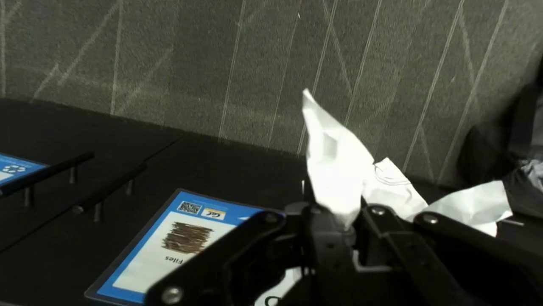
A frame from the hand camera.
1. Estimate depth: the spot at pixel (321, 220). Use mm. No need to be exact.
Roughly 121 mm.
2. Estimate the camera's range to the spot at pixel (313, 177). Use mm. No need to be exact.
Close to 139 mm.
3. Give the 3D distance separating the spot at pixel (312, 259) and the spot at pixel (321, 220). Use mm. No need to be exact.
They're about 30 mm apart.
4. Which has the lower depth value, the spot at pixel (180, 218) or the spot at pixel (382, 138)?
Should be the spot at pixel (180, 218).
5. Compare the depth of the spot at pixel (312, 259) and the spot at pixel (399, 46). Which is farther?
My answer is the spot at pixel (399, 46).
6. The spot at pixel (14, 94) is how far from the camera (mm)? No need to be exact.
The depth is 882 mm.
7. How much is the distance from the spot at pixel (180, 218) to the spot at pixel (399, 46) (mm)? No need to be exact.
Roughly 729 mm.
